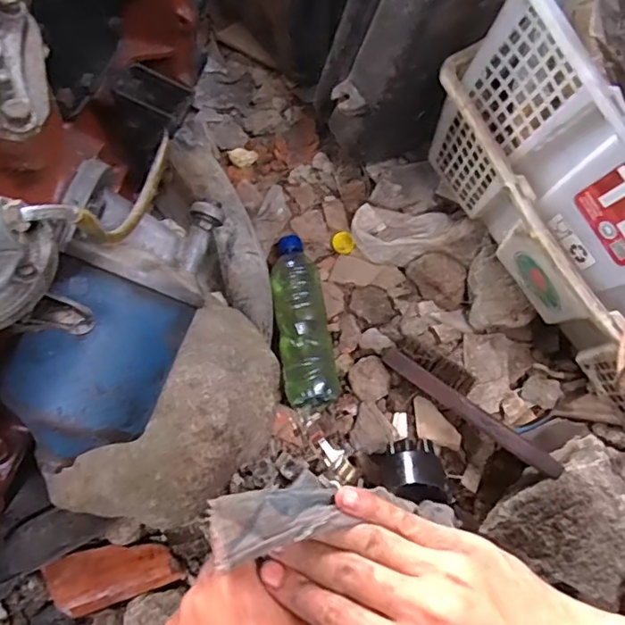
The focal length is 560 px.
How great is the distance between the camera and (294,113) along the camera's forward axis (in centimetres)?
86.6

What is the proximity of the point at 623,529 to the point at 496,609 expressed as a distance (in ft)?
1.29

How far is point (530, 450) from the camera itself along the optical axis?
586mm

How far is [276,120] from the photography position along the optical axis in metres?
0.85

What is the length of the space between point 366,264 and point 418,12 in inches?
13.02

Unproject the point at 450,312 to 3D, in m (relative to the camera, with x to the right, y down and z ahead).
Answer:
(0.183, -0.001, 0.743)

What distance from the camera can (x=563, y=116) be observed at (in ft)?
1.63

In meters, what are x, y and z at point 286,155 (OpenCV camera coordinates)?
(-0.040, -0.237, 0.847)

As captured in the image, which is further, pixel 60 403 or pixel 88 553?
pixel 88 553

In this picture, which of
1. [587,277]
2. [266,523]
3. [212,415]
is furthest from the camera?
[587,277]

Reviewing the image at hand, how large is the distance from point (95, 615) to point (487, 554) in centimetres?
51.0

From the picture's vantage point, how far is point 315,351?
686 mm

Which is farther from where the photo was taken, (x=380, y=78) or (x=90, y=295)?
(x=380, y=78)

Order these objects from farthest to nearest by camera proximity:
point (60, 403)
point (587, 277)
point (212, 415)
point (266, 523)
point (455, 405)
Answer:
point (455, 405), point (587, 277), point (212, 415), point (60, 403), point (266, 523)

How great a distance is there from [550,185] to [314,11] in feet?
1.30

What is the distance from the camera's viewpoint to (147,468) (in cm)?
47.8

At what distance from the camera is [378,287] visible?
76.7 centimetres

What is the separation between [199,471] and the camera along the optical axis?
46.8 centimetres

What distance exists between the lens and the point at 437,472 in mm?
619

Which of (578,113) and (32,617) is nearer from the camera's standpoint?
(578,113)

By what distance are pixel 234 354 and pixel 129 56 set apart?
0.29m

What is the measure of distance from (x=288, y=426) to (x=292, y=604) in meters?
0.41

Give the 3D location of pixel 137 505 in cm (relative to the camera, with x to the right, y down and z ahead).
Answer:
(-15.3, 17.0, 49.2)
